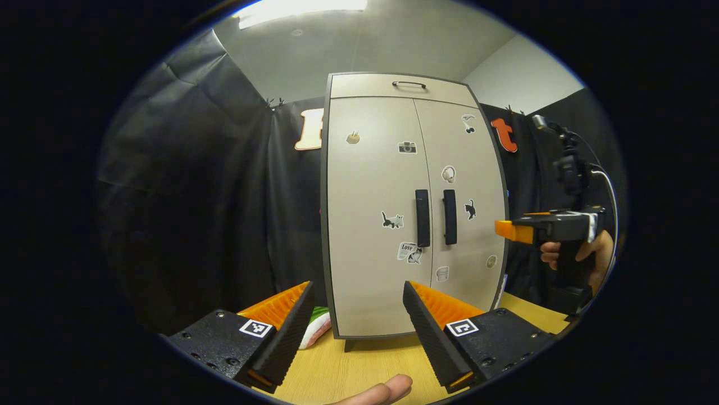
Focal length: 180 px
measured depth of the shoe cabinet at (412, 208) (mm): 422
d_depth(the spot at pixel (259, 190), the thin handle at (410, 82)) (mm): 359
depth separation the spot at pixel (471, 97) to the spot at pixel (227, 243) (mm): 117
the spot at pixel (272, 205) vs the spot at pixel (468, 135) nearer: spot at pixel (468, 135)
